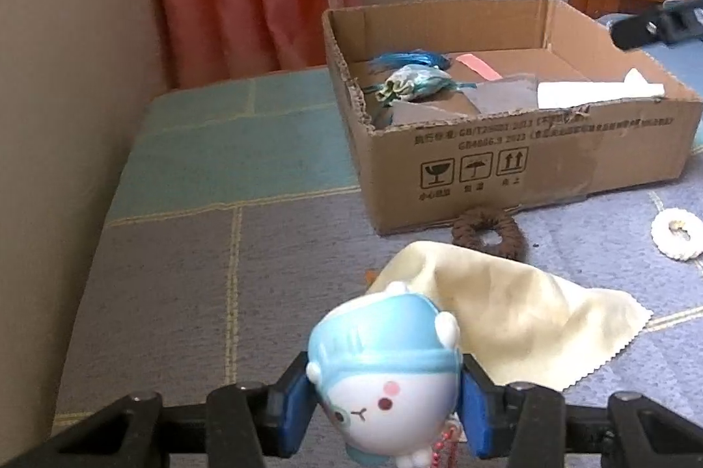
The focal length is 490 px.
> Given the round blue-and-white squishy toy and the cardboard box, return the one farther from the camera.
cardboard box
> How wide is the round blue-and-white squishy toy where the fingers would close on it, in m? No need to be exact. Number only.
0.04
